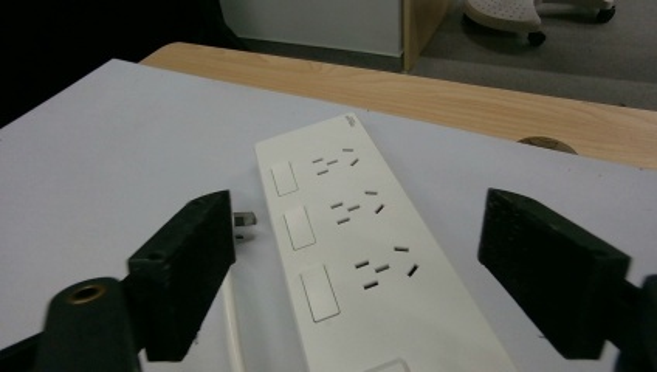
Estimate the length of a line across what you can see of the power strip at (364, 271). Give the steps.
Physical span ≈ 8.5 cm
Edge pixels: (295, 315), (428, 231)
Apparent span = √((428 - 295)² + (315 - 231)²) = 157 px
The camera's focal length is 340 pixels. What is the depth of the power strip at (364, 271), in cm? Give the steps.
Depth = focal length · physical span / apparent span = 340 · 8.5 / 157 = 18.4 cm
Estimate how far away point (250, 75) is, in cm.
43.0
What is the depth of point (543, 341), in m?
0.17
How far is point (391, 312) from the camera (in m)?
0.16
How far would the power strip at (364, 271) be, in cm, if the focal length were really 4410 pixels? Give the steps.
Depth = focal length · physical span / apparent span = 4410 · 8.5 / 157 = 238.8 cm
